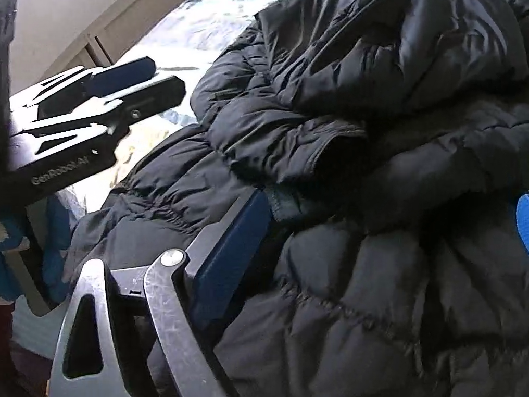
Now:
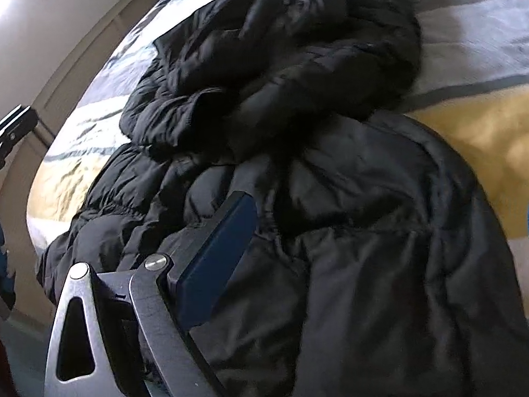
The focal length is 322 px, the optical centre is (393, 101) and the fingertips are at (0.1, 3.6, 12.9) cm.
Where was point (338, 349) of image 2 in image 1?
out of view
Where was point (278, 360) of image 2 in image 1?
out of view
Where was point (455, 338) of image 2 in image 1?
out of view
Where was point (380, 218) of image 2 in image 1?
out of view
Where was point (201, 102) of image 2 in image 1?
[334, 146]
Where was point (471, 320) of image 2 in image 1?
out of view
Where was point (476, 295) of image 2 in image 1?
out of view
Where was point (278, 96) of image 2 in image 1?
[445, 167]
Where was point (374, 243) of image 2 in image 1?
out of view
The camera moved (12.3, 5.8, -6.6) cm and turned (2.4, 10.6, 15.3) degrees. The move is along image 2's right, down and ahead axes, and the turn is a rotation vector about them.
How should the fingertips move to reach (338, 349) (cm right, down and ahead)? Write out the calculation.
In image 1: out of view, so can't triangulate
Depth ≈ 14.3 cm
Right of the camera ≈ -3.2 cm
Down from the camera ≈ 14.3 cm
Offset = (right, down, depth) - fingertips = (-3.2, 14.3, 14.3) - (0.1, 3.6, 12.9) = (-3.3, 10.7, 1.4) cm
Between the fingers? no
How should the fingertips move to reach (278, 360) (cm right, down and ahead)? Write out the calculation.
In image 1: out of view, so can't triangulate
Depth ≈ 15.1 cm
Right of the camera ≈ -7.6 cm
Down from the camera ≈ 17.2 cm
Offset = (right, down, depth) - fingertips = (-7.6, 17.2, 15.1) - (0.1, 3.6, 12.9) = (-7.7, 13.6, 2.2) cm
Between the fingers? no
